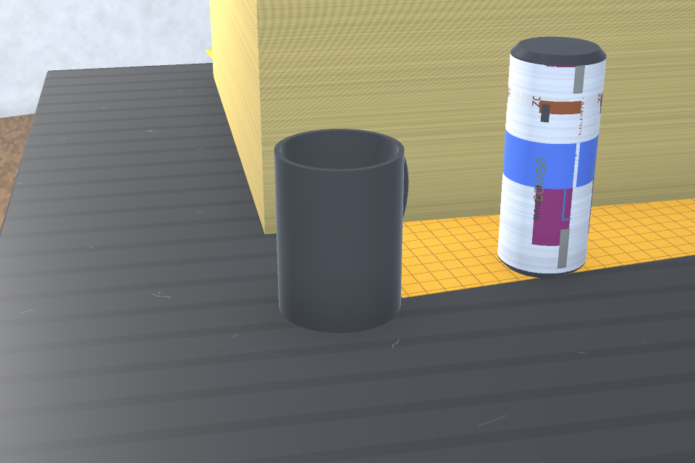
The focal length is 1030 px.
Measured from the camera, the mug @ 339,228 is 20.7in away.
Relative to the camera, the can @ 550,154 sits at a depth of 22.6in.
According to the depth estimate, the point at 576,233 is 23.6in from the camera.
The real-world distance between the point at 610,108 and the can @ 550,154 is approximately 5.2in.
